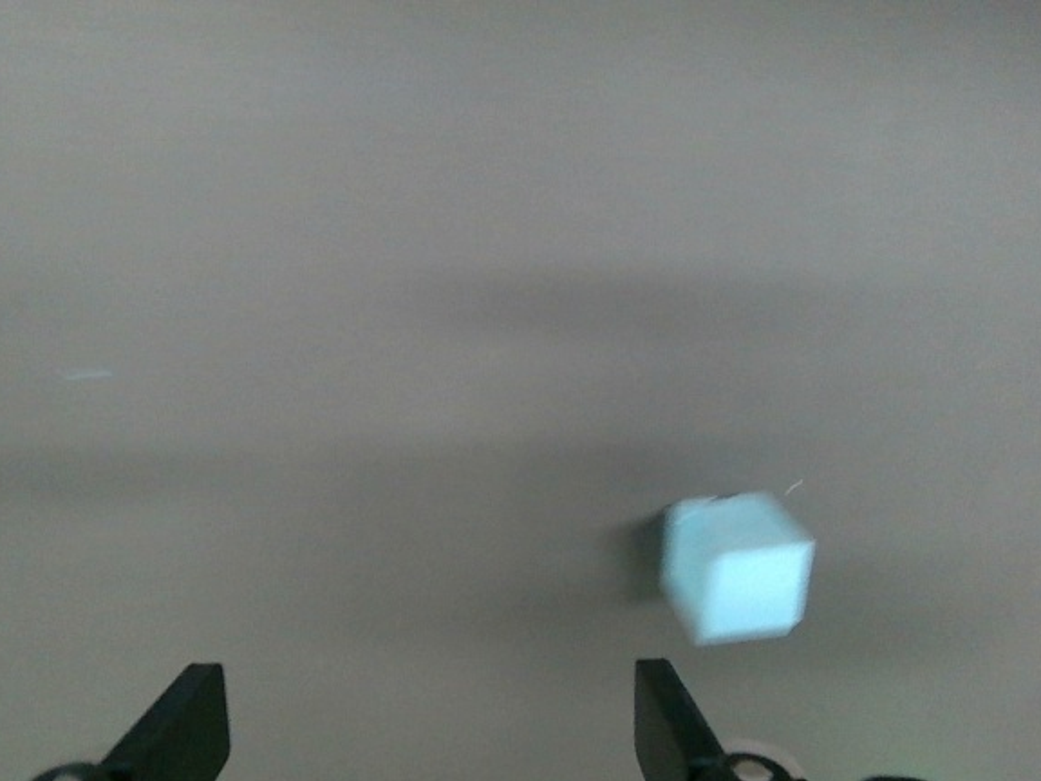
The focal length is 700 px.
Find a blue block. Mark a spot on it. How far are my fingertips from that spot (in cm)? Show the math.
Where the fingertips would meet: pixel (433, 706), depth ~ 16.4 cm
Blue block: pixel (738, 559), depth ~ 38.6 cm
Ahead = object depth - fingertip depth = 38.6 - 16.4 = 22.2 cm
Right of the fingertips ~ 15.5 cm
Down from the fingertips ~ 0.3 cm
Distance = sqrt(ahead**2 + right**2 + down**2) = sqrt(22.2**2 + 15.5**2 + 0.3**2) = 27.1 cm
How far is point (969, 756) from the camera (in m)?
0.571
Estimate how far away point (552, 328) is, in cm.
38.5
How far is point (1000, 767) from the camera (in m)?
0.581
